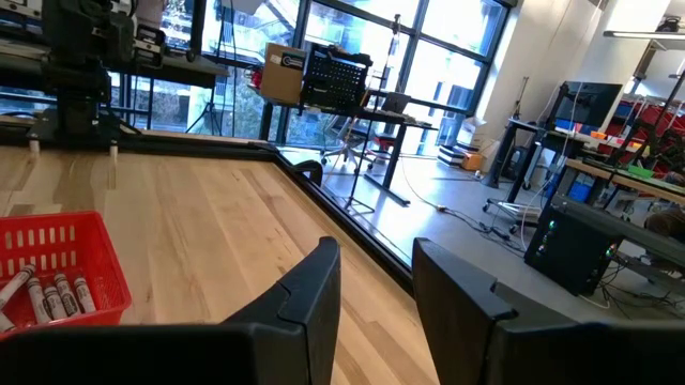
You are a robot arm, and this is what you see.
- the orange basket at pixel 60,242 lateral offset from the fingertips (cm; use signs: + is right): -28
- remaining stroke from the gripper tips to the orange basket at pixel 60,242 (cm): 19
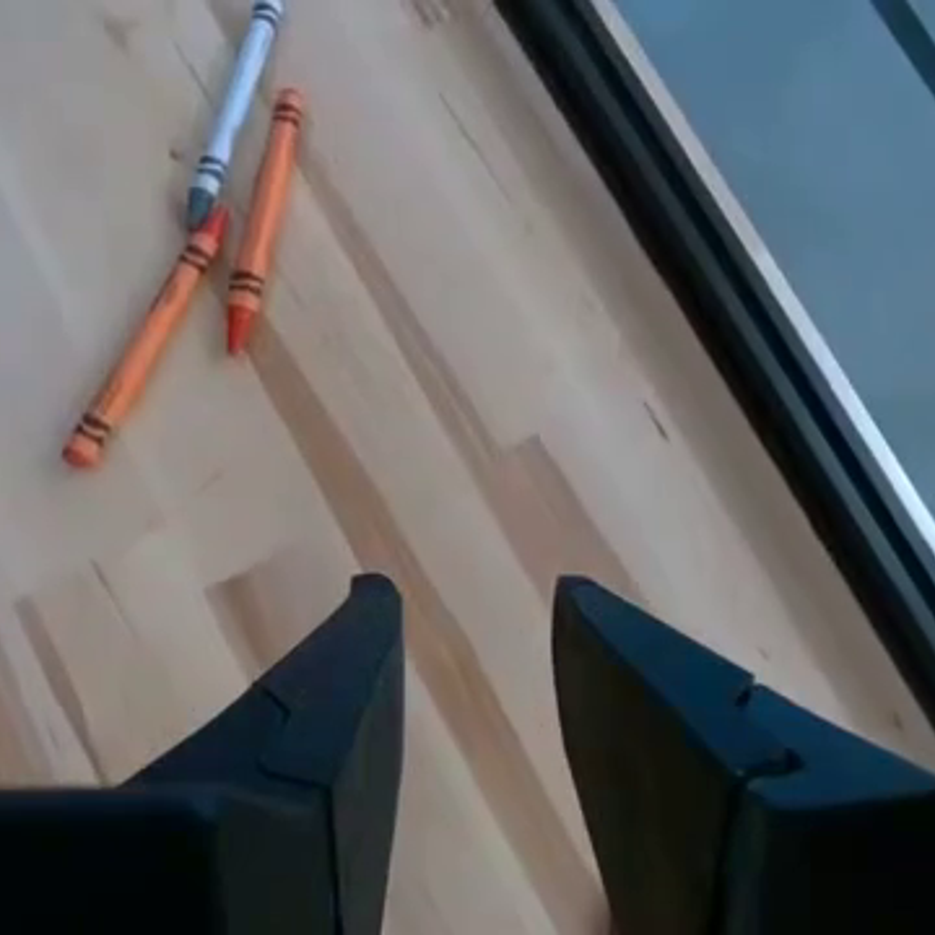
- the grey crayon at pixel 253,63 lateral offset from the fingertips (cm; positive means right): -6
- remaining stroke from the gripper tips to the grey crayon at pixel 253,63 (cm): 21
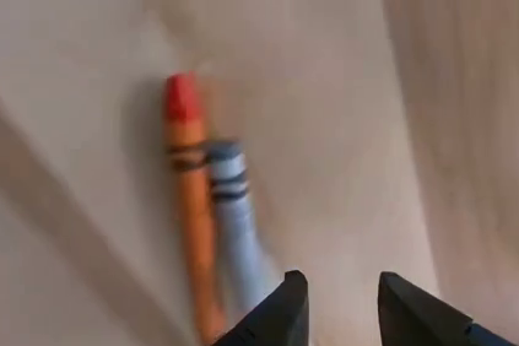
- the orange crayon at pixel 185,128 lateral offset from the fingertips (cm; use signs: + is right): -4
